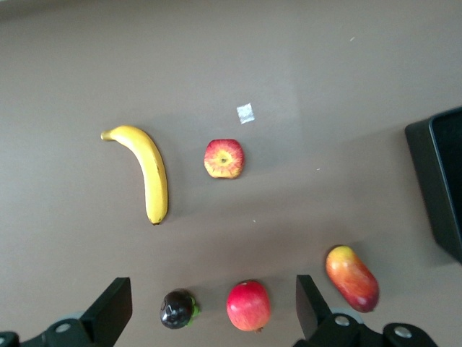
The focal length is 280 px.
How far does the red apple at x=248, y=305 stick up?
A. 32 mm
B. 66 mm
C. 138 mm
B. 66 mm
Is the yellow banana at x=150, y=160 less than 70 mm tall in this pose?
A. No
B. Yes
B. Yes
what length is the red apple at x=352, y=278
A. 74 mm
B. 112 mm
B. 112 mm
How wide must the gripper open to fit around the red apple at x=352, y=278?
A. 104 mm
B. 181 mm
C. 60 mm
C. 60 mm
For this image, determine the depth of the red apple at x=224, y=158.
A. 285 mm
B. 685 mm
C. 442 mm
C. 442 mm
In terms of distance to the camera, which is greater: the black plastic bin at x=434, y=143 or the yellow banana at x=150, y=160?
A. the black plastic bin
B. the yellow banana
B. the yellow banana
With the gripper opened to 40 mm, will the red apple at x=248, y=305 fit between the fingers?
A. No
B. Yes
A. No
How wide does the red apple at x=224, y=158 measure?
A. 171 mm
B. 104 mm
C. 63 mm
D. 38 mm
C. 63 mm
